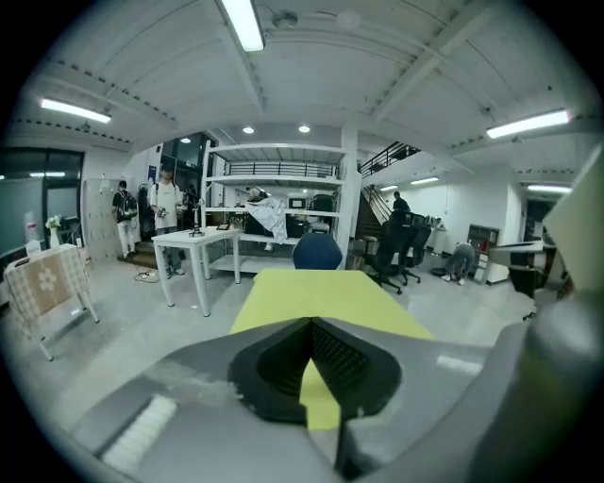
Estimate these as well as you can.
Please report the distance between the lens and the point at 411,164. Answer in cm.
342.0 centimetres from the camera.
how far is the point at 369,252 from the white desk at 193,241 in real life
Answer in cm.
Looks like 228.6 centimetres.
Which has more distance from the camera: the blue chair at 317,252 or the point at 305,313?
The blue chair at 317,252 is further.
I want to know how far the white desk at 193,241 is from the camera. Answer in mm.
I'd say 972 millimetres.
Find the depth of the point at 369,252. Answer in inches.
86.7 inches or so.
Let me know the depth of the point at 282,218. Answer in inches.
Roughly 69.1 inches from the viewpoint.
